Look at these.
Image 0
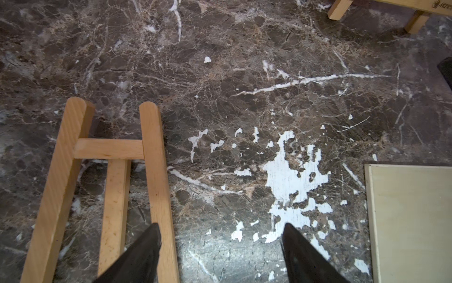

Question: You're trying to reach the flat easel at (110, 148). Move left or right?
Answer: Left

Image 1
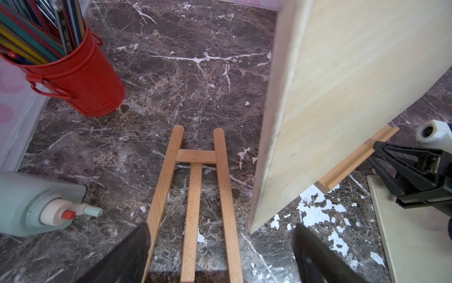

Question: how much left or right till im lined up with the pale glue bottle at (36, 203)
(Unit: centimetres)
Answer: 19.8 cm left

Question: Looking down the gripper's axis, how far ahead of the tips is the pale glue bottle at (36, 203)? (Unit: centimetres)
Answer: ~6.1 cm

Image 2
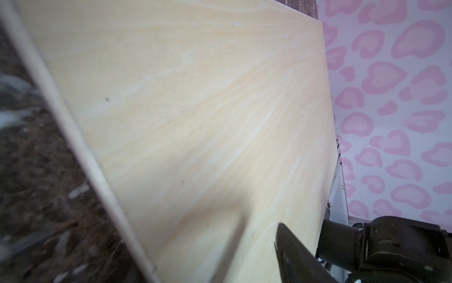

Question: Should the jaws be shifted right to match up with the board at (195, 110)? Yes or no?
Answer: No

